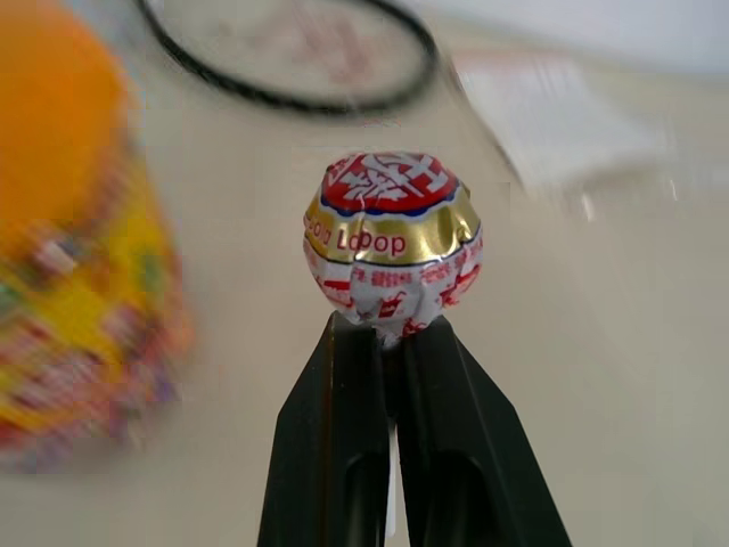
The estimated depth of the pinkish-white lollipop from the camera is 7 centimetres.
